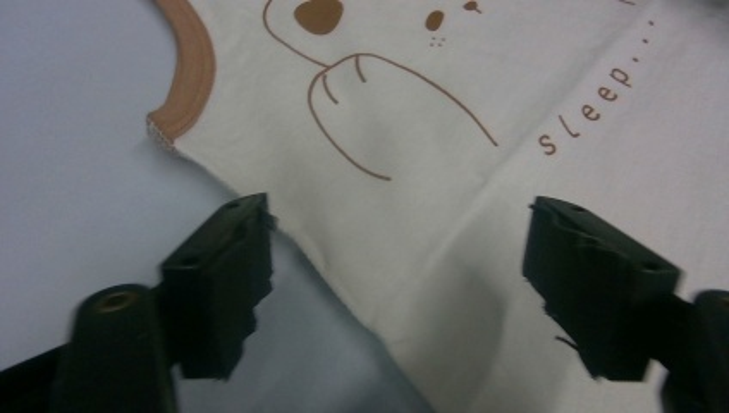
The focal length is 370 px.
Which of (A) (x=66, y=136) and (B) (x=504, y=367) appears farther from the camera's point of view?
(A) (x=66, y=136)

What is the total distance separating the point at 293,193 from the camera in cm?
12.3

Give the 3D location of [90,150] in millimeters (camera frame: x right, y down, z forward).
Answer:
(-93, -19, 125)

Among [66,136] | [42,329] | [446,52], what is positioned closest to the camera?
[42,329]

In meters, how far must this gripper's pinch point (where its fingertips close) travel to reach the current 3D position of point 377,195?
0.02

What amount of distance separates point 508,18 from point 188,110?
14.3 centimetres

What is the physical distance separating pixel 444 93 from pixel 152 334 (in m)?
0.13

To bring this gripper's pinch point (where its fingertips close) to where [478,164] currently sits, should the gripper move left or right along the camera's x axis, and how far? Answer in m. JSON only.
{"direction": "right", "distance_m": 0.031}

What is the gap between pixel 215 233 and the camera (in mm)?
74

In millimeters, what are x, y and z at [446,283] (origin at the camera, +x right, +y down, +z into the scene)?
(24, 23, 112)

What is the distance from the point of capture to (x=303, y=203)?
0.12 m

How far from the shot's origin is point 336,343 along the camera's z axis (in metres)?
0.10

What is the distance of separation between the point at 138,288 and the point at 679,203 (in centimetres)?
16.5

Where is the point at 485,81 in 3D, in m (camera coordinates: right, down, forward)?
(0.049, -0.050, 0.150)

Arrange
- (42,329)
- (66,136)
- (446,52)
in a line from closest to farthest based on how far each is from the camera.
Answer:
(42,329)
(66,136)
(446,52)

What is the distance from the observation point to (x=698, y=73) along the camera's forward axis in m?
0.16

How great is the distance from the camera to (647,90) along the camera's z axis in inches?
6.06

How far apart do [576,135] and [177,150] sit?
14.4 centimetres

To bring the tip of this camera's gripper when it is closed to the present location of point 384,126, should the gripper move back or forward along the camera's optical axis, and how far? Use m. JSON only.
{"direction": "forward", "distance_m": 0.023}

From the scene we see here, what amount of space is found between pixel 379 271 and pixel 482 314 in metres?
0.03

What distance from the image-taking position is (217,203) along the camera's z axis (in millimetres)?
120

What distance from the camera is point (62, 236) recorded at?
0.11m

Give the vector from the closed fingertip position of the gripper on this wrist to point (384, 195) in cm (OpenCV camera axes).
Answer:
(-0.3, -1.1, 1.1)

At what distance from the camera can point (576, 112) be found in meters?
0.15

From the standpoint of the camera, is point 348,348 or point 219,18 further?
point 219,18

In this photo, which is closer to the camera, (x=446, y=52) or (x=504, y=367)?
(x=504, y=367)

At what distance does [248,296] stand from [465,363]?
0.206 ft
